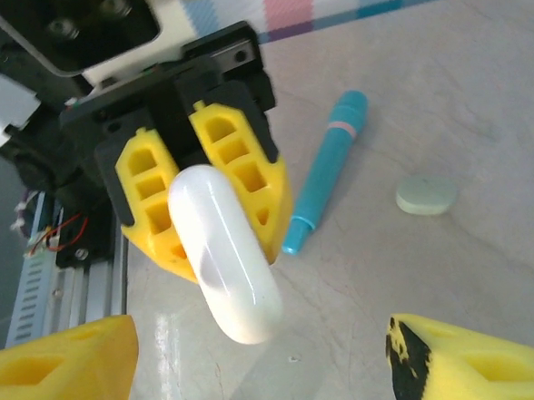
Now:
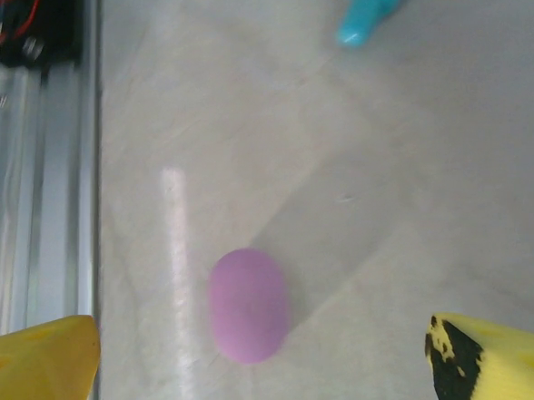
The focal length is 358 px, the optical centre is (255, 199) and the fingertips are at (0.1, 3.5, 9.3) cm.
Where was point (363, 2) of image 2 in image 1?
[296, 227]
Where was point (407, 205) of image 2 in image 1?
[332, 363]
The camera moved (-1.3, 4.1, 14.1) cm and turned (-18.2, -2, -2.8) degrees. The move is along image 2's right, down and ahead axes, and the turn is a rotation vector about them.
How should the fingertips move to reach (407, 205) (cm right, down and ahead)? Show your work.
Same point in image 1: (332, 363)
Lens distortion: small
Corrected for the turn = (332, 363) rotated by (18.2, 2, 2.8) degrees = (333, 243)
Disparity in x = 333 - 407 = -74 px
Pixels from centre = 333 - 255 = 78 px
Depth = (focal length * move right - pixels from centre * move ahead) / disparity = (358 * (-1.3) - 78 * 14.1) / (-74) = (-465.4 - 1099.8) / (-74) = -1565.2 / (-74) = 21.2 cm
Right of the camera = (x - centre x) * depth / focal length = (407 - 255) * 21.2 / 358 = 9.0 cm
Down from the camera = (y - centre y) * depth / focal length = (205 - 199) * 21.2 / 358 = 0.4 cm
From the fingertips = (right, down, depth) - fingertips = (9.0, 0.4, 21.2) - (0.1, 3.5, 9.3) = (8.9, -3.1, 11.9) cm
Between the fingers? no
